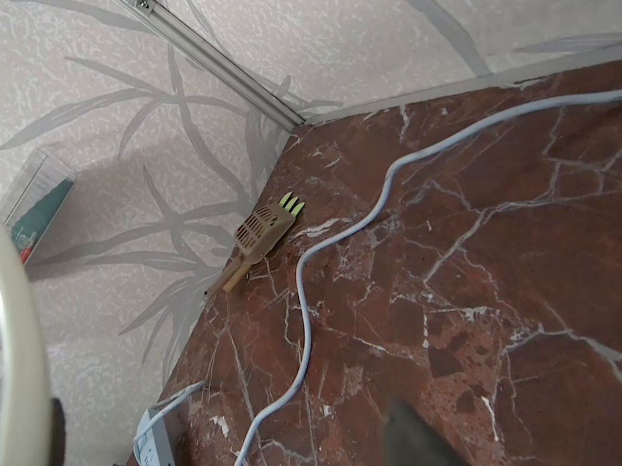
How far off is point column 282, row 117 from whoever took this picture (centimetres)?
~77.9 centimetres
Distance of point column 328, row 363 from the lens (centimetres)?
~44.5 centimetres
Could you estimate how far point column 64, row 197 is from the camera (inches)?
~19.8 inches
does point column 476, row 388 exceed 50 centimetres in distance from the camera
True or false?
False
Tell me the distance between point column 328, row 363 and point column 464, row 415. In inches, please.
~5.8 inches
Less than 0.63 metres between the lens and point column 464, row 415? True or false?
True
